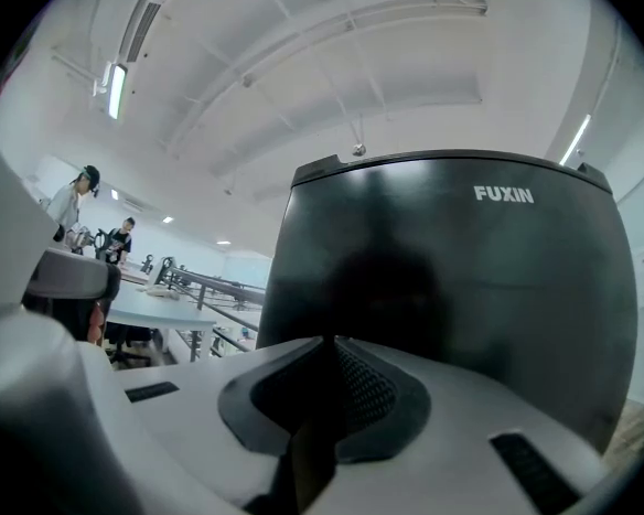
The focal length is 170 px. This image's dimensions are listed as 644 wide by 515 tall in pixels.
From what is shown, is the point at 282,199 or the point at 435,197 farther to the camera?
the point at 282,199

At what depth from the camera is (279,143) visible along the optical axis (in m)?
2.79

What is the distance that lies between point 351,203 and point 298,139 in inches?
128.23

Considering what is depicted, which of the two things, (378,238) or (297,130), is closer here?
(378,238)

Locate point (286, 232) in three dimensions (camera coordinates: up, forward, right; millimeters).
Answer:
(25, 162, -36)

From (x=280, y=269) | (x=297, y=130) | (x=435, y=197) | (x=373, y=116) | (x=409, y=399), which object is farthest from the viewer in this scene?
(x=297, y=130)

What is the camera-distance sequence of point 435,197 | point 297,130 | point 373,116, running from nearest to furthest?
point 435,197
point 373,116
point 297,130

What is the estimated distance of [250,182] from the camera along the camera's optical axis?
4.47 meters

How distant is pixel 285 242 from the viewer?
0.16 m

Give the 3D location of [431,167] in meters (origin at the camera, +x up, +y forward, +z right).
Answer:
(0.076, 0.113, 0.092)

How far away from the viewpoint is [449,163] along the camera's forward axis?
0.11 m

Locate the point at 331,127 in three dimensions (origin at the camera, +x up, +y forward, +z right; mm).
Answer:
(2145, 2309, 134)

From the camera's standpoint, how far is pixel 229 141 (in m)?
2.84

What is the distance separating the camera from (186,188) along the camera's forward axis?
3862mm

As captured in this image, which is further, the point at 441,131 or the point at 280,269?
the point at 441,131

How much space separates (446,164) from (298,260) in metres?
0.15

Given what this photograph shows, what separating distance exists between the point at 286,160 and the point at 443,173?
412.7 cm

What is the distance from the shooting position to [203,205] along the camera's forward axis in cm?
454.5

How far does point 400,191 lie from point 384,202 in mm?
17

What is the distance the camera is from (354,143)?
2.76m

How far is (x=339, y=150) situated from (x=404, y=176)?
3.58m

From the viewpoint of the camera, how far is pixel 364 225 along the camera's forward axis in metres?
0.13

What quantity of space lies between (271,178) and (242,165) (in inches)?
35.21
